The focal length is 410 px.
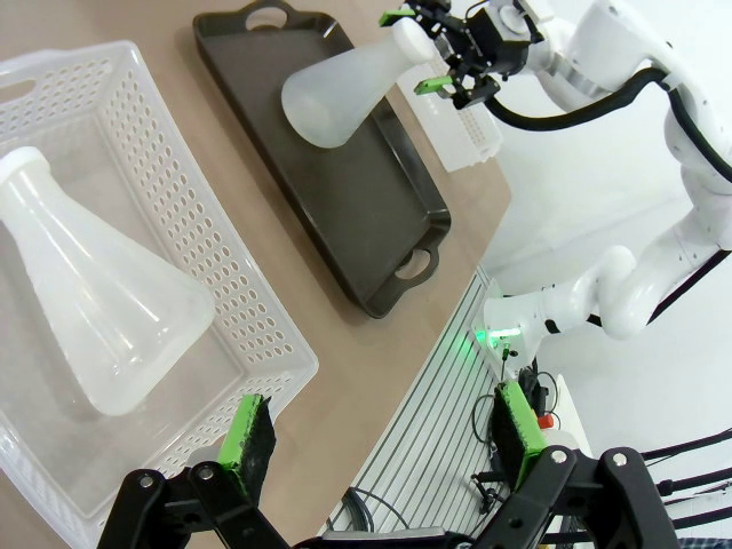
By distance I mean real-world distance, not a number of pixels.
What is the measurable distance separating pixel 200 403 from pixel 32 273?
6.39 inches

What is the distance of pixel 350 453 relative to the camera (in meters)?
0.394

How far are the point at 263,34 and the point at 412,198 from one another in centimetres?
31.6

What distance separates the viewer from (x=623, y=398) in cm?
159.6

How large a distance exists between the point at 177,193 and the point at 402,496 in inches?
23.23

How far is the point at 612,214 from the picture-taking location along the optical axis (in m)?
1.460

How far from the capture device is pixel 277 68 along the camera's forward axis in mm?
458

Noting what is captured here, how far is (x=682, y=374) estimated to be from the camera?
4.583 ft

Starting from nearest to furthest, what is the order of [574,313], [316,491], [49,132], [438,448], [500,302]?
[49,132]
[316,491]
[438,448]
[574,313]
[500,302]

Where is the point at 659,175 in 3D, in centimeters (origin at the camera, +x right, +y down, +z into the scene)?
(114.3, -40.2, 128.7)

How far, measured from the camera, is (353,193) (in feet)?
1.656

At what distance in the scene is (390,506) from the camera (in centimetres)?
59.7

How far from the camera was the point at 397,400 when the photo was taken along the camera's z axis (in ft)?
1.536

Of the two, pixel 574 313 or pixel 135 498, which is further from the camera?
pixel 574 313

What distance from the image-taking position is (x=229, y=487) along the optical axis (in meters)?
0.085

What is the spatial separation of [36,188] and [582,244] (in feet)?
5.876

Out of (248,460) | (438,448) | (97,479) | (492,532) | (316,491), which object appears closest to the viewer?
(492,532)

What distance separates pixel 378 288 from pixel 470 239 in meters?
0.313

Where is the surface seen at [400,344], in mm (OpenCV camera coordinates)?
(44, 81, 502)

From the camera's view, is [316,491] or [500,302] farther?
[500,302]

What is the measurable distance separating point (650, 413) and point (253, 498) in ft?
6.777

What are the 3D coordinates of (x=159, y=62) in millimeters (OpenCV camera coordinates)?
(-204, -215, 336)

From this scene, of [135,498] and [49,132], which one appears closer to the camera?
[135,498]
